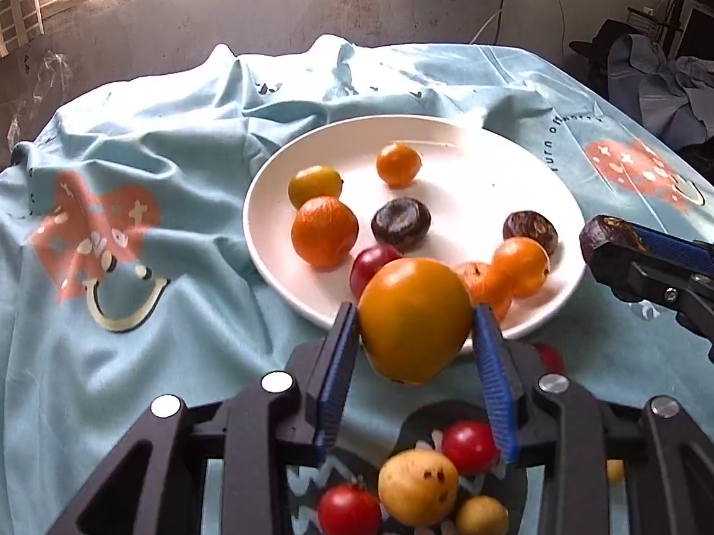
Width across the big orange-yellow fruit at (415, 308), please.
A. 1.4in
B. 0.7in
A
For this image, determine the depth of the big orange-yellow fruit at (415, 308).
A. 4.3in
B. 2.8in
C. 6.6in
A
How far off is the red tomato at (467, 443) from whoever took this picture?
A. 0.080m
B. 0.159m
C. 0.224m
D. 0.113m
B
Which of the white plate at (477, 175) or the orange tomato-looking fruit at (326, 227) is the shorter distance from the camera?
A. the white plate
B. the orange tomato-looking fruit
B
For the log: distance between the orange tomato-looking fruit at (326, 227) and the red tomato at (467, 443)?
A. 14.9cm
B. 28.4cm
A
